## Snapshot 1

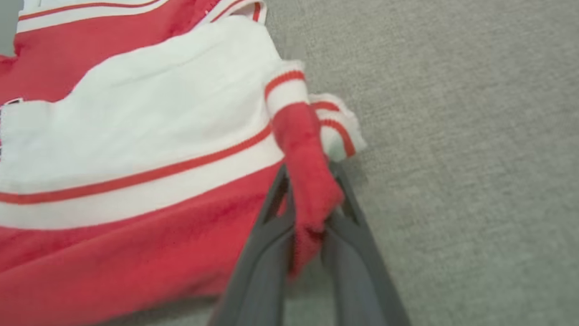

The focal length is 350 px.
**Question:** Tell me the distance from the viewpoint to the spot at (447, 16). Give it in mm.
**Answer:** 157 millimetres

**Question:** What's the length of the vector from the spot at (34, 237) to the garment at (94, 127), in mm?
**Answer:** 51 millimetres

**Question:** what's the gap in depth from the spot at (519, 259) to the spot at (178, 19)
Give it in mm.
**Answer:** 124 millimetres

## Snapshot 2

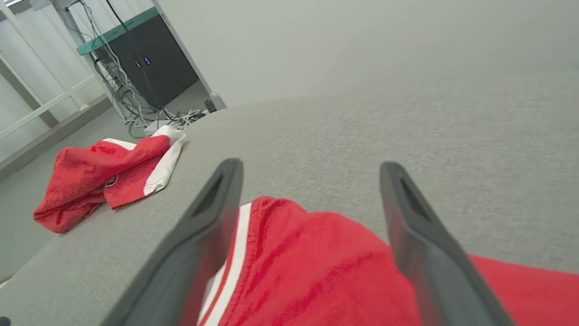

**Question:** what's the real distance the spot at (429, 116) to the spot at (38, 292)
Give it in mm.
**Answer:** 418 millimetres

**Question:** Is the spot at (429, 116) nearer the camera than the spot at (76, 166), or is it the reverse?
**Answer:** The spot at (429, 116)

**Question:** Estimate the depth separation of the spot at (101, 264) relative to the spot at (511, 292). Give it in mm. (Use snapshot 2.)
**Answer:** 191 millimetres

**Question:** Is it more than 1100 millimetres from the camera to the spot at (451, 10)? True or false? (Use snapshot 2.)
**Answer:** False

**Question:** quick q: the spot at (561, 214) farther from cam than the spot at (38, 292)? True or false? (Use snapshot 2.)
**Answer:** False

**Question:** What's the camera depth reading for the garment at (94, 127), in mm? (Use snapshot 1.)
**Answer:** 162 millimetres

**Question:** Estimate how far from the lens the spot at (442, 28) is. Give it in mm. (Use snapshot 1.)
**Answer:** 152 millimetres

